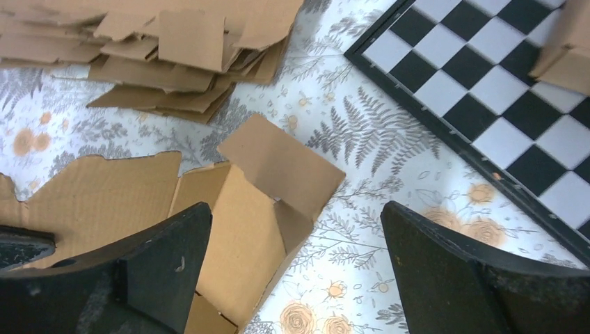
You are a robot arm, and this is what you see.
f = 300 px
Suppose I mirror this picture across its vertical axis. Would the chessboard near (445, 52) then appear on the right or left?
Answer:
Left
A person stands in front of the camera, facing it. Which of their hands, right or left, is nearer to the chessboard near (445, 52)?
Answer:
Left
